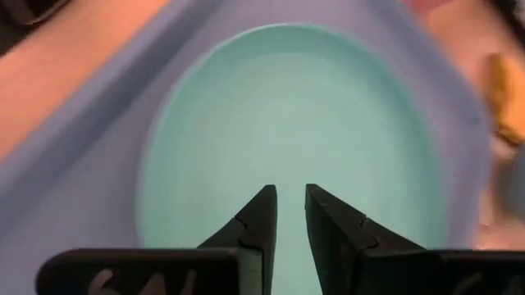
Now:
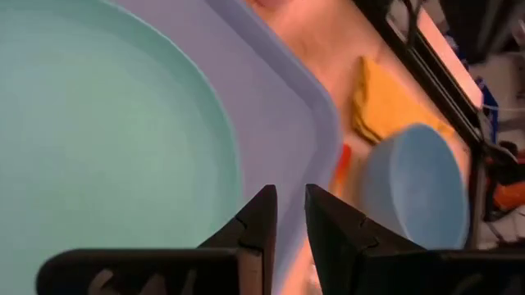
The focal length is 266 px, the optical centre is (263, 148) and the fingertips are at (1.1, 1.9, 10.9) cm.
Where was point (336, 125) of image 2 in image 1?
[486, 132]
